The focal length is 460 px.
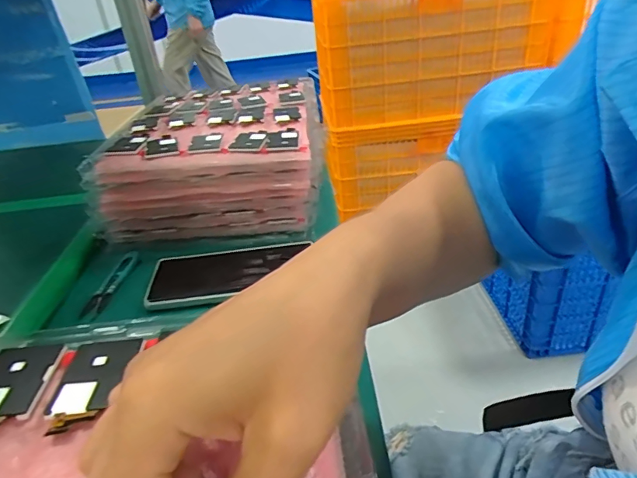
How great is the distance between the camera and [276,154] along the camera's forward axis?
485mm

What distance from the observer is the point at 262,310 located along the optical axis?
14.9 cm

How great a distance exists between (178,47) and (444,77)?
1606 millimetres

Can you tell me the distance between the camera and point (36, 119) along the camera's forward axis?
90.6 cm

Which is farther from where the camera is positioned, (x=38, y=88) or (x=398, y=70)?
(x=398, y=70)

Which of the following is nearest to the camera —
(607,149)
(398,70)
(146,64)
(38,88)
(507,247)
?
(607,149)

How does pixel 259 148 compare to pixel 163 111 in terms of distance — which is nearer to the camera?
pixel 259 148

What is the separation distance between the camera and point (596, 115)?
0.725ft

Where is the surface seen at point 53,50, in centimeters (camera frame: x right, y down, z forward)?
(-48.1, -34.3, 83.3)

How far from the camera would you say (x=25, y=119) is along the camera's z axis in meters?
0.899

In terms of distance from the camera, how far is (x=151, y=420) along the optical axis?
5.18 inches

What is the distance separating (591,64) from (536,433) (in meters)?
0.328

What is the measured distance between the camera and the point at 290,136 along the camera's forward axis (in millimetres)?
516

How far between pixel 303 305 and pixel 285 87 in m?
0.612

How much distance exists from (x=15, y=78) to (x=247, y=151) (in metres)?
0.621

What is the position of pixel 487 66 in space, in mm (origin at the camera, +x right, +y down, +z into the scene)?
(483, -494, 1314)

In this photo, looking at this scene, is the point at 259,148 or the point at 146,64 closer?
the point at 259,148

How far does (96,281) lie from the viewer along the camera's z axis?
468 mm

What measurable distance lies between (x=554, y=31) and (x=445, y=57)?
0.300 m

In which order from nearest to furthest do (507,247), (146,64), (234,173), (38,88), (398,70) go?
(507,247) < (234,173) < (38,88) < (146,64) < (398,70)

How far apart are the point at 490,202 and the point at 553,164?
0.146 ft

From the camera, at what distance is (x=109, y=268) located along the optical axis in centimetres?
48.2

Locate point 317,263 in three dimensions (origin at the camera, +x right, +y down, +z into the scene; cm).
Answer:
(0.0, 0.9, 17.0)
